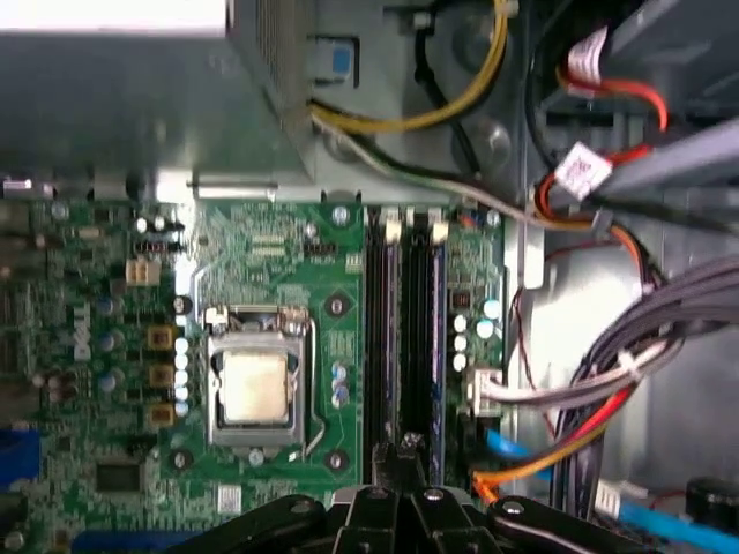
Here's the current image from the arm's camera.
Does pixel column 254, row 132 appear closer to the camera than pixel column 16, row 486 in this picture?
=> yes
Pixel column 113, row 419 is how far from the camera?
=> ~21.7 centimetres
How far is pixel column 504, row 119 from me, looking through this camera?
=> ~22.7 centimetres
